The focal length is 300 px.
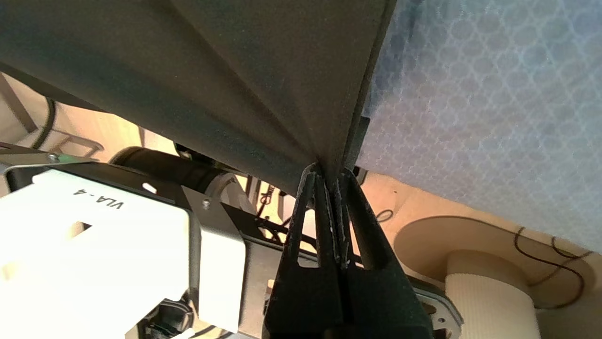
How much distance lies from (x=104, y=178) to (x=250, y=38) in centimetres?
30.5

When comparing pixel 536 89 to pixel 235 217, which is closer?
pixel 536 89

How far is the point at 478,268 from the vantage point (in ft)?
3.154

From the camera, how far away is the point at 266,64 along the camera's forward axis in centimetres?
12.8

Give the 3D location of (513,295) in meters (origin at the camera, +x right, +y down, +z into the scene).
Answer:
(0.648, 0.376, 0.912)

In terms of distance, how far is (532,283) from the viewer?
103.4 cm

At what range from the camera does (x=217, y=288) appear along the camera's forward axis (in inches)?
12.93

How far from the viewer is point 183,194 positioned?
34.4 centimetres

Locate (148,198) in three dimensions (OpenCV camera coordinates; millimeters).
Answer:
(-165, 29, 329)

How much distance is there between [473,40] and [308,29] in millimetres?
57

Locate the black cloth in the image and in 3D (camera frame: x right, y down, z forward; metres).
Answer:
(235, 71), at (-0.030, -0.046, 0.138)

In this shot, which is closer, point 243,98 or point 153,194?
point 243,98

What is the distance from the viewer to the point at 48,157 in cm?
35.8

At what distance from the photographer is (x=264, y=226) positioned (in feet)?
1.055

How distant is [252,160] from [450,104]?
0.340 ft

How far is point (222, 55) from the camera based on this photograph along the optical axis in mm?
135

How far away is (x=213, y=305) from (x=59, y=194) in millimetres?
198
